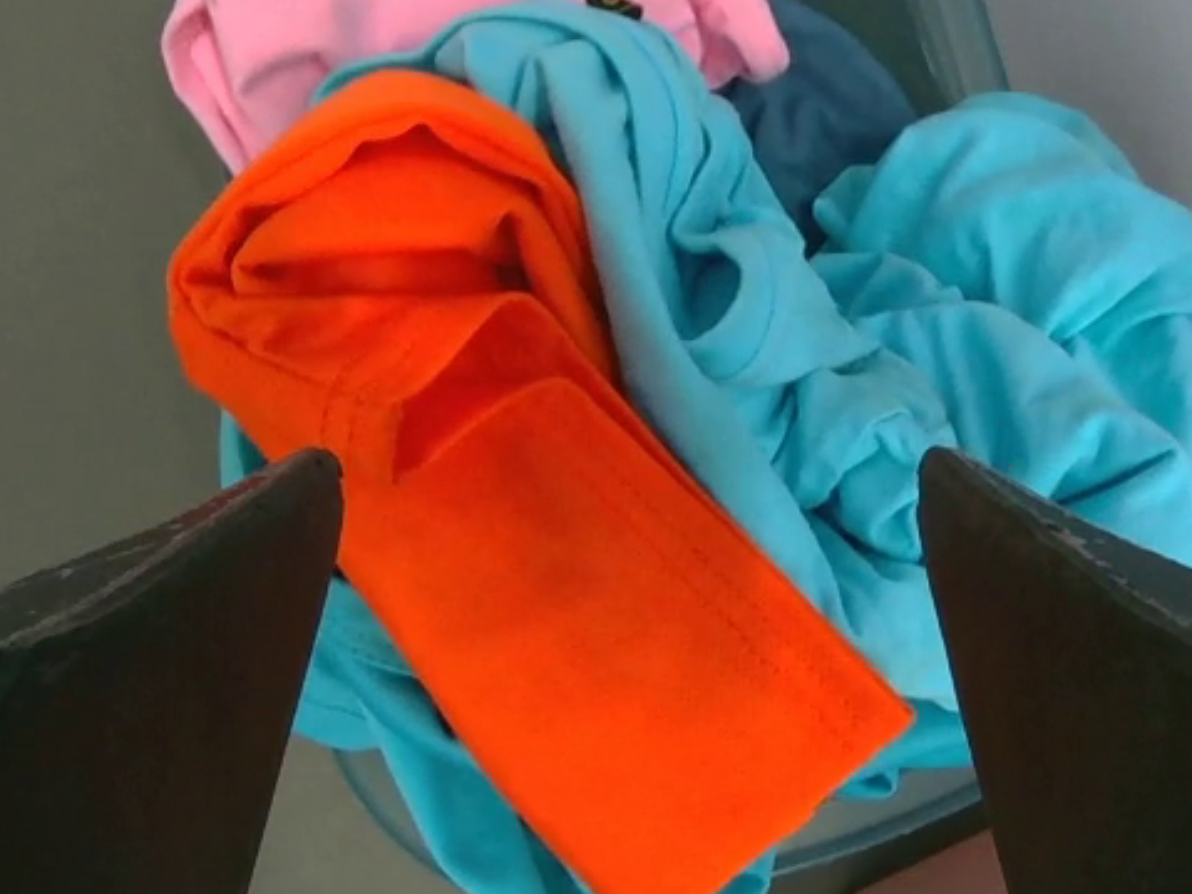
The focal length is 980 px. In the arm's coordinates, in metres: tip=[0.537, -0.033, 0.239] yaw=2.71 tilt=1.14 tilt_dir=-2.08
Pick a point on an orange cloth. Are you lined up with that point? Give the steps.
Orange cloth: at (388, 304)
Spot straight below the gripper: (590, 497)
Error right in the image ≈ -0.040 m
Error up in the image ≈ 0.033 m
Image right, in the arm's axes = (cos(yaw), sin(yaw)) = (cos(2.71), sin(2.71)) = (-0.908, 0.418)
Image up, in the arm's axes = (-sin(yaw), cos(yaw)) = (-0.418, -0.908)
Move = error right × image right + error up × image up = -0.040 × (-0.908, 0.418) + 0.033 × (-0.418, -0.908) = (0.023, -0.047) m
Goal = tip + move = (0.537, -0.033) + (0.023, -0.047) = (0.560, -0.080) m
Length of the move = √(0.023² + (-0.047)²) = 0.052 m
Lined up (within 0.02 m)? 0.052 ≥ 0.02, so no
